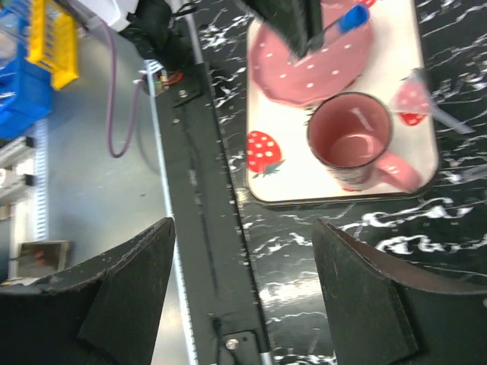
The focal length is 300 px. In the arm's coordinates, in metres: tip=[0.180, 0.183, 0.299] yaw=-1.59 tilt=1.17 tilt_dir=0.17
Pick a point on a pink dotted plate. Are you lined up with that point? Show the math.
Pink dotted plate: pixel (305, 83)
Spot straight below the gripper: (333, 249)
Gap right in the image ~ -0.020 m
Gap up in the image ~ 0.253 m
Image right, in the arm's axes = (cos(yaw), sin(yaw)) = (cos(-1.59), sin(-1.59)) = (-0.019, -1.000)
Image up, in the arm's axes = (-sin(yaw), cos(yaw)) = (1.000, -0.019)
Move = gap right * image right + gap up * image up = -0.020 * (-0.019, -1.000) + 0.253 * (1.000, -0.019) = (0.253, 0.015) m
Goal = tip + move = (0.180, 0.183) + (0.253, 0.015) = (0.433, 0.198) m
Length of the move = sqrt(0.253**2 + 0.015**2) = 0.253 m
Lined up (within 0.02 m)? 0.253 >= 0.02, so no
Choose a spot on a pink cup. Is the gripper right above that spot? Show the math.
Pink cup: pixel (351, 127)
Spot straight below the gripper: (333, 249)
Gap right in the image ~ 0.042 m
Gap up in the image ~ 0.153 m
Image right, in the arm's axes = (cos(yaw), sin(yaw)) = (cos(-1.59), sin(-1.59)) = (-0.019, -1.000)
Image up, in the arm's axes = (-sin(yaw), cos(yaw)) = (1.000, -0.019)
Move = gap right * image right + gap up * image up = 0.042 * (-0.019, -1.000) + 0.153 * (1.000, -0.019) = (0.152, -0.045) m
Goal = tip + move = (0.180, 0.183) + (0.152, -0.045) = (0.332, 0.138) m
Length of the move = sqrt(0.152**2 + (-0.045)**2) = 0.159 m
Lined up (within 0.02 m)? 0.159 >= 0.02, so no
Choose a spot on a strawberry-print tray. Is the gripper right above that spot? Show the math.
Strawberry-print tray: pixel (286, 175)
Spot straight below the gripper: (333, 249)
Gap right in the image ~ -0.060 m
Gap up in the image ~ 0.111 m
Image right, in the arm's axes = (cos(yaw), sin(yaw)) = (cos(-1.59), sin(-1.59)) = (-0.019, -1.000)
Image up, in the arm's axes = (-sin(yaw), cos(yaw)) = (1.000, -0.019)
Move = gap right * image right + gap up * image up = -0.060 * (-0.019, -1.000) + 0.111 * (1.000, -0.019) = (0.112, 0.058) m
Goal = tip + move = (0.180, 0.183) + (0.112, 0.058) = (0.292, 0.241) m
Length of the move = sqrt(0.112**2 + 0.058**2) = 0.126 m
Lined up (within 0.02 m)? 0.126 >= 0.02, so no
